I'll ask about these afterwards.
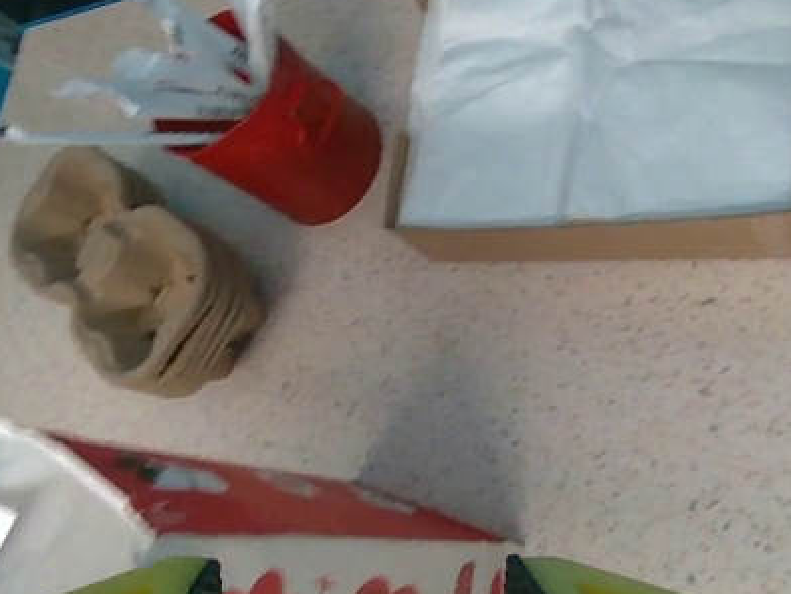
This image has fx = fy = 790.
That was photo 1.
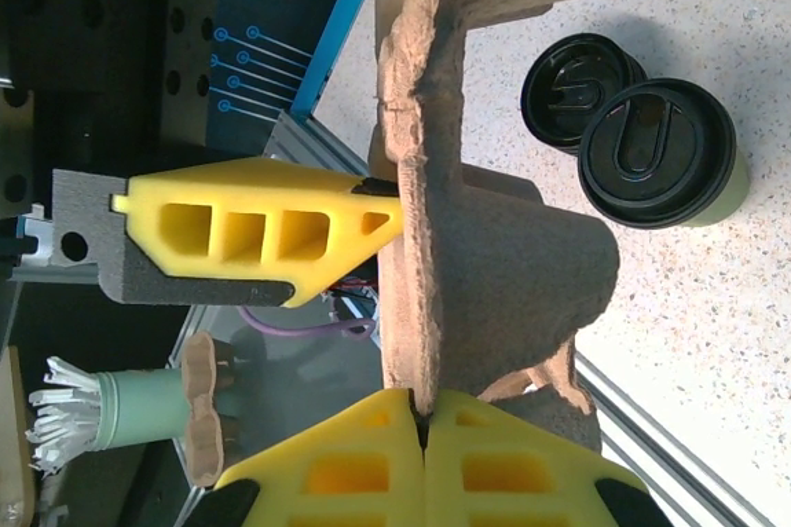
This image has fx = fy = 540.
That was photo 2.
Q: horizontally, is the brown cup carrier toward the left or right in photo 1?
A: left
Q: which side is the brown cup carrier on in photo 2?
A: left
